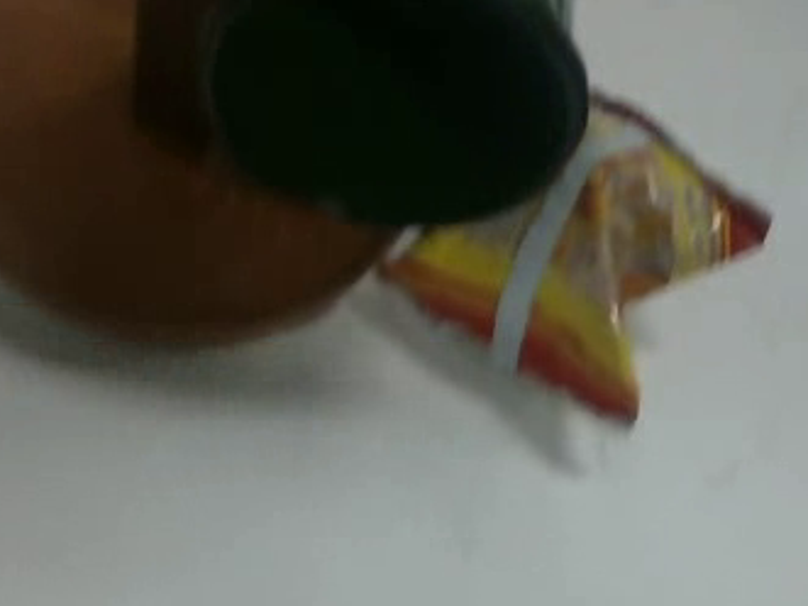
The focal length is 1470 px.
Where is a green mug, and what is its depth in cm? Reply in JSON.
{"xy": [394, 76], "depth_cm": 37.4}
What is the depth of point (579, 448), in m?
0.44
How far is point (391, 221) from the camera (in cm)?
38.4
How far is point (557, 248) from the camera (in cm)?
40.8
